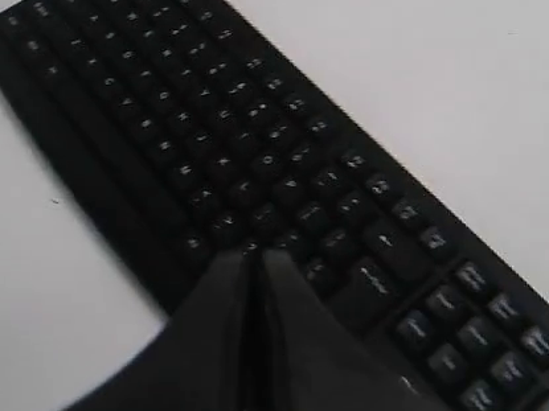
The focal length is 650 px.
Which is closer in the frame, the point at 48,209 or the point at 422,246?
the point at 422,246

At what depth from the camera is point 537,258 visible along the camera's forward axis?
0.351 metres

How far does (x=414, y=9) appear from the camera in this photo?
0.423 metres

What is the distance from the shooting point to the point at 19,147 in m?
0.374

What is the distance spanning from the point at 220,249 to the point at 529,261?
6.31 inches

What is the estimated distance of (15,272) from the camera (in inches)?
13.46

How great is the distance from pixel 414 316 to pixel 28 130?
233 mm

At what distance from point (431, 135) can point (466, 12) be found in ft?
0.325

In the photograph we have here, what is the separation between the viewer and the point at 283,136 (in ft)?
1.160

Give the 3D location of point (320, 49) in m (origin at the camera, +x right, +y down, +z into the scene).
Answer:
(0.030, -0.099, 0.409)

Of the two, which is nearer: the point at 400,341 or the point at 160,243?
the point at 400,341

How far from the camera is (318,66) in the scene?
0.403 m

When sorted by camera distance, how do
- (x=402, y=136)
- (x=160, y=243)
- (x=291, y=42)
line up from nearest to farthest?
(x=160, y=243), (x=402, y=136), (x=291, y=42)

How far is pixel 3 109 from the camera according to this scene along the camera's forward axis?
38.5 centimetres

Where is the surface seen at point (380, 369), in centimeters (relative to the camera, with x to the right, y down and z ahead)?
(1.2, 1.9, 7.8)

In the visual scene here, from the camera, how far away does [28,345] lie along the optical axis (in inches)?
12.86

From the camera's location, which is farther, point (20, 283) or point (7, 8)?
point (7, 8)

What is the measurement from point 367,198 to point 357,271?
4.0 centimetres

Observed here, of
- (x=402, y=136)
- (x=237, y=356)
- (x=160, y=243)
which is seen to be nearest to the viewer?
(x=237, y=356)

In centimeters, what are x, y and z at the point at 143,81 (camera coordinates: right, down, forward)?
(-7.6, -7.2, 37.0)

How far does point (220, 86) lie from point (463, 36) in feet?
0.532

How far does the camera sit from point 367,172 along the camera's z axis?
0.344 meters

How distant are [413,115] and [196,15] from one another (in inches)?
5.70
